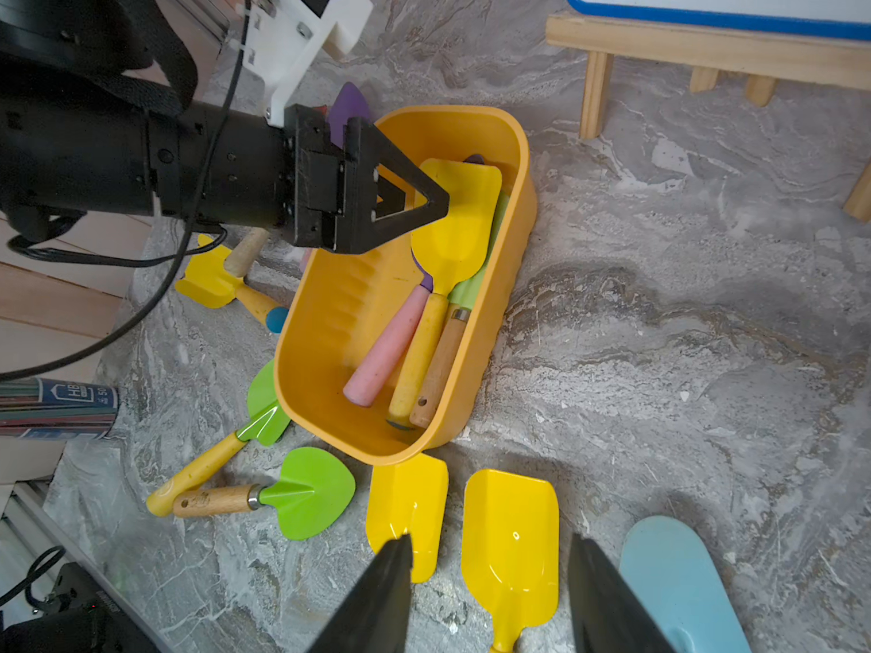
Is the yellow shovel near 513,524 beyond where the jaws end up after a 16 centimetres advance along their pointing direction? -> no
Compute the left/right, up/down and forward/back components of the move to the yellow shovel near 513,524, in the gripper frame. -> You'd move 12 millimetres to the right, 134 millimetres down and 119 millimetres forward.
